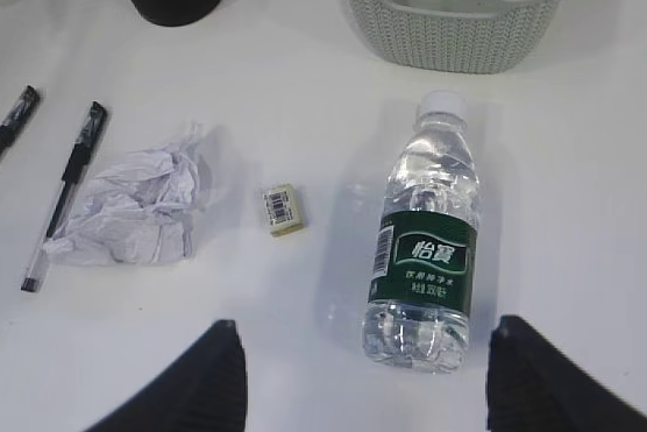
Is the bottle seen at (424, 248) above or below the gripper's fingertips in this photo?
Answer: Above.
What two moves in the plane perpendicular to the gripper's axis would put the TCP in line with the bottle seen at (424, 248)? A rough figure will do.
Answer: Right by 0.04 m, down by 0.08 m.
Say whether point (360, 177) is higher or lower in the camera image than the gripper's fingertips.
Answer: Higher.
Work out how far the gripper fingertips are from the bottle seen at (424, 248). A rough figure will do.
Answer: 0.20 m.
